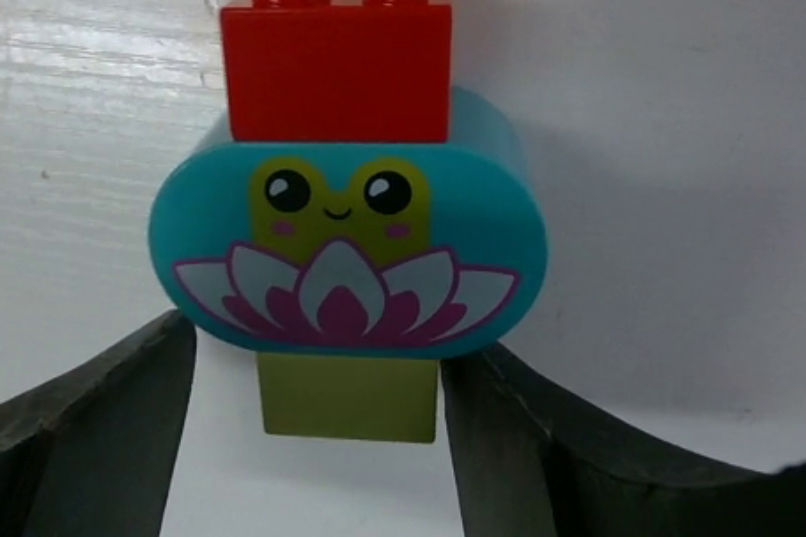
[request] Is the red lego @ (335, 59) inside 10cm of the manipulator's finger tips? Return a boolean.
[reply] True
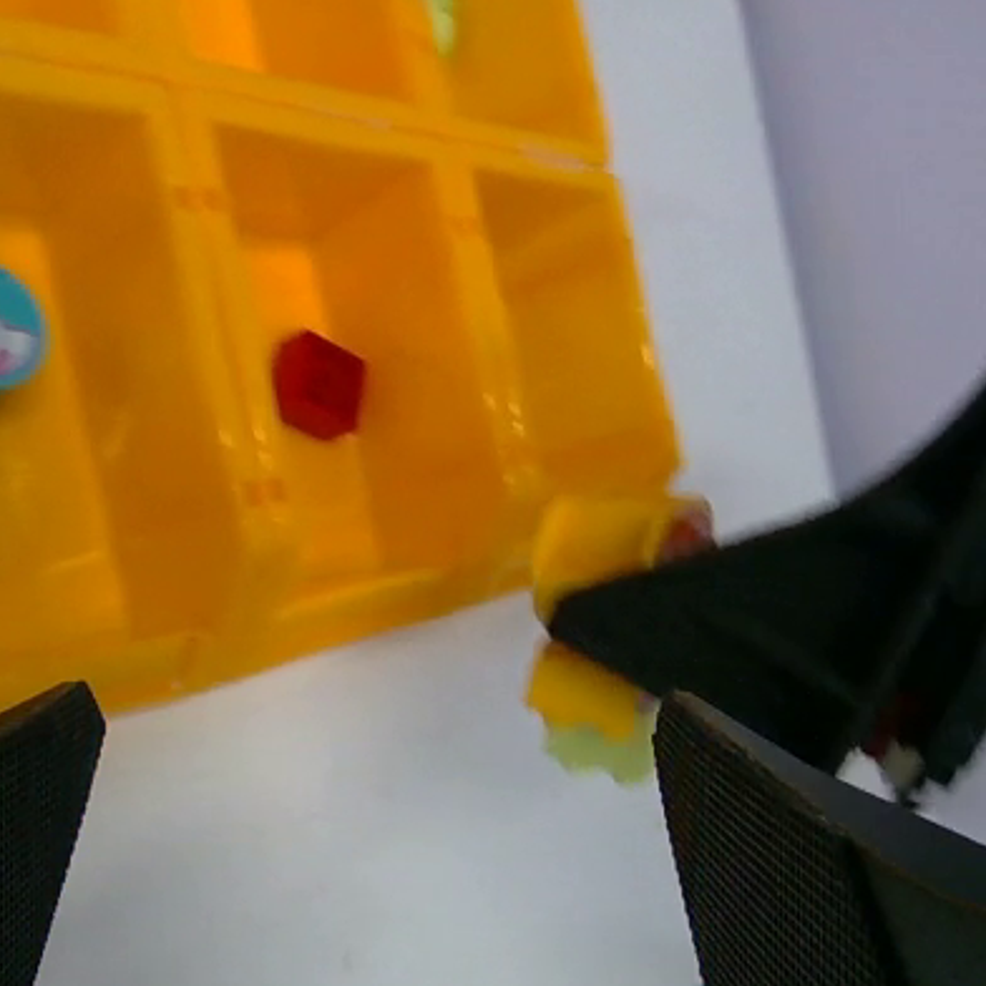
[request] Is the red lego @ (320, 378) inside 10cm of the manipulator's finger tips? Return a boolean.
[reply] False
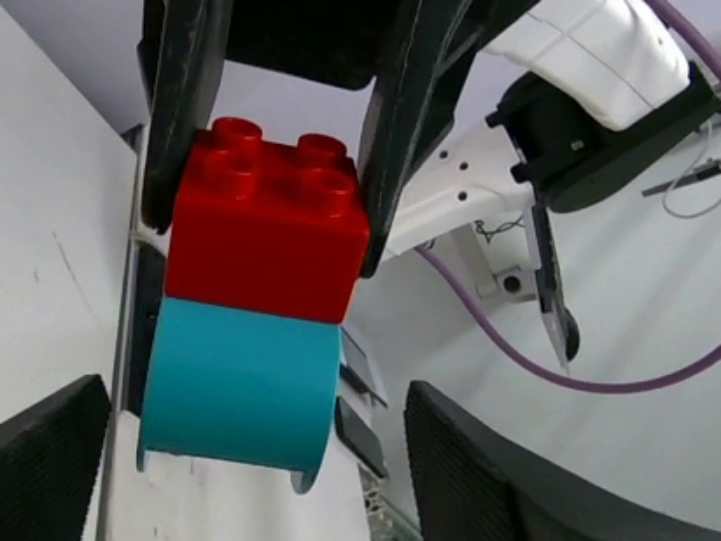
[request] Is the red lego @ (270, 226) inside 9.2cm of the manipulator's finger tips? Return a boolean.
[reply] True
